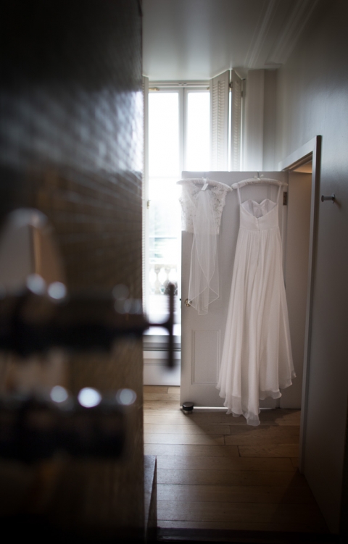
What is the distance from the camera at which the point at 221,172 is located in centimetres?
274

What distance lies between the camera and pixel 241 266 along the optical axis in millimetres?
2629

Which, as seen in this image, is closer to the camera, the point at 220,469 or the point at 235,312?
the point at 220,469

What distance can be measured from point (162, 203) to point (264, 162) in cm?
92

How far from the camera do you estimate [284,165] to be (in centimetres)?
270

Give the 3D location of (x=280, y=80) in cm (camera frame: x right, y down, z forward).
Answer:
(81, -145, 287)

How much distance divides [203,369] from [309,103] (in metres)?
1.92

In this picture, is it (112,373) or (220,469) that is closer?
(112,373)

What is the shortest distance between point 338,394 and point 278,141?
2.05 meters

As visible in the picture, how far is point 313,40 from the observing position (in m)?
2.02

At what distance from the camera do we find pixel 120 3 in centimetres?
27

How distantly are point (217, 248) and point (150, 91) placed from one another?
155 centimetres

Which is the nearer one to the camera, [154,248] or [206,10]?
[206,10]

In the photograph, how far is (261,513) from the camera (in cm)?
179

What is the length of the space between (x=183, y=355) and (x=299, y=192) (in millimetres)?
1471

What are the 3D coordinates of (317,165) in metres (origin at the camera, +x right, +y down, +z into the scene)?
(0.74, -0.55, 1.95)

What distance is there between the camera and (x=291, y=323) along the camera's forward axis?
279 centimetres

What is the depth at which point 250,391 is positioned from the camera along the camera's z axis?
8.51ft

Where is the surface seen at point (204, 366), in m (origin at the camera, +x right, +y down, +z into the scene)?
(0.23, 0.71, 2.88)

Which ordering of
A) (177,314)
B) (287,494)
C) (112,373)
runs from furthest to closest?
(177,314), (287,494), (112,373)

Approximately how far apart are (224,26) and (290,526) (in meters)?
2.74

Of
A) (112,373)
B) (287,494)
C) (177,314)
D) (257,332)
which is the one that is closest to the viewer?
(112,373)

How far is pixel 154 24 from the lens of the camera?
92.4 inches
